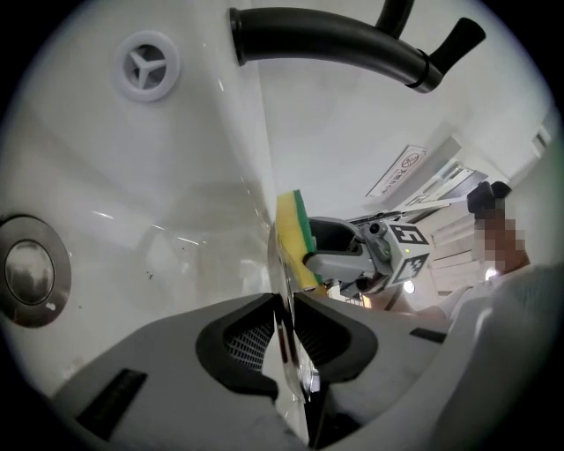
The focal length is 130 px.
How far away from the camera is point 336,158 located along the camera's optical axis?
0.867 ft

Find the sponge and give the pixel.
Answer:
(293, 237)

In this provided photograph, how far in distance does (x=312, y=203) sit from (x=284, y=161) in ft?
0.69

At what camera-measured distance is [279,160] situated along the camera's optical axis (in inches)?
9.70

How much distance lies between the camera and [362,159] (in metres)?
0.28

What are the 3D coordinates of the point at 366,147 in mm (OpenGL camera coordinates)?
(190, 174, -246)

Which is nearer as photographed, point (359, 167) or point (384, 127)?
point (384, 127)

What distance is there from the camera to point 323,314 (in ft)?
0.21

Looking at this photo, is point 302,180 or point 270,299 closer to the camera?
point 270,299

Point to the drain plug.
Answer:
(31, 273)

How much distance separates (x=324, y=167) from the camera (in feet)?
0.94

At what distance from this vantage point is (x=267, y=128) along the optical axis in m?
0.18

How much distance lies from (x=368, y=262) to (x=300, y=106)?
0.824ft

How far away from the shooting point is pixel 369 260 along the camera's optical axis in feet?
0.56

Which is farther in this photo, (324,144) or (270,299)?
(324,144)

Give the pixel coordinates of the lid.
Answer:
[280,263]

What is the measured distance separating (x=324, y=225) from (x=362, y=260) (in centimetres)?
8.8

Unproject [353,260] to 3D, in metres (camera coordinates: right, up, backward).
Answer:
(0.099, -0.048, -0.166)

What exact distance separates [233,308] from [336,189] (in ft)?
1.32

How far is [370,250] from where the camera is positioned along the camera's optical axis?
0.588 feet
